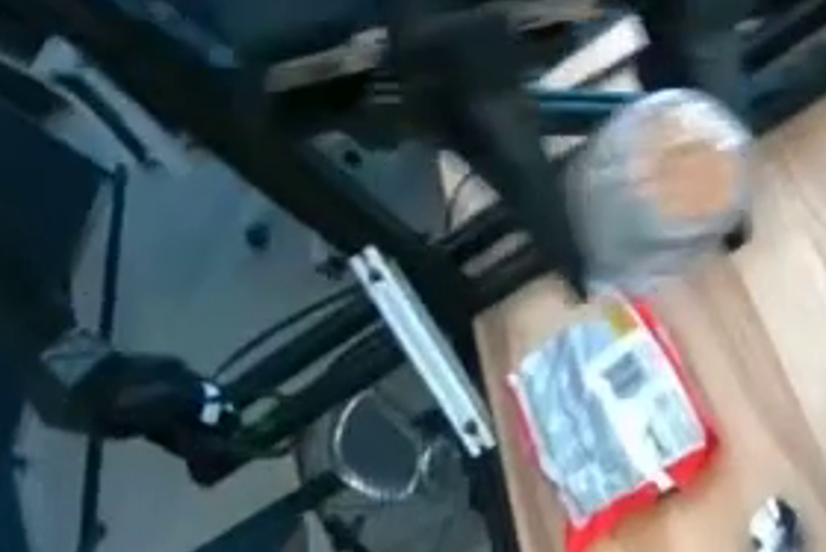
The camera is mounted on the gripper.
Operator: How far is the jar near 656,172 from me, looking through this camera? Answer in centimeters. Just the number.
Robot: 21.9
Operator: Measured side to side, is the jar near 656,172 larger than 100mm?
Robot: No.
